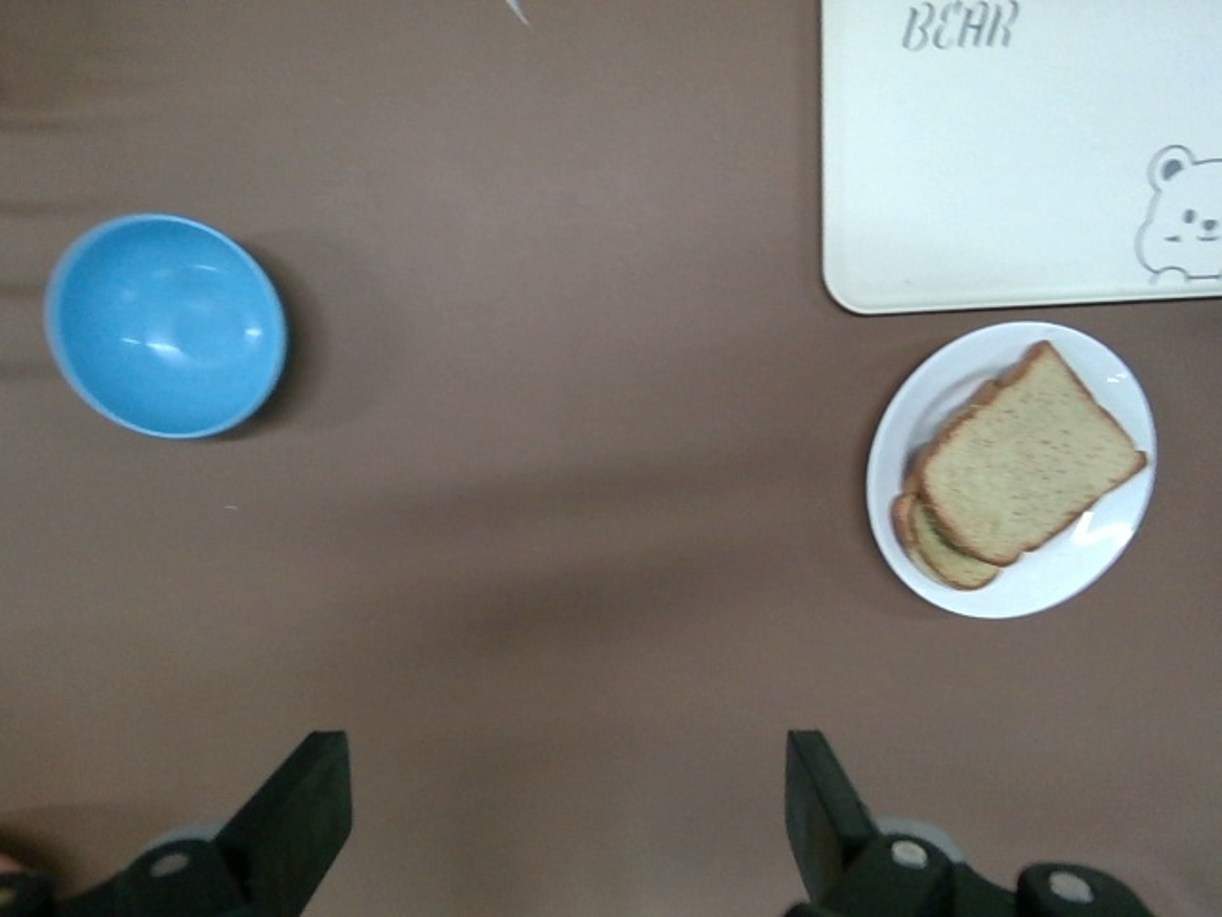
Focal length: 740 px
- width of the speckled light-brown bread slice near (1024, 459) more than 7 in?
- no
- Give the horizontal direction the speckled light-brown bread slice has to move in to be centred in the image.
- left
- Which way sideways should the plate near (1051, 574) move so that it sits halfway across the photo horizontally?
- left
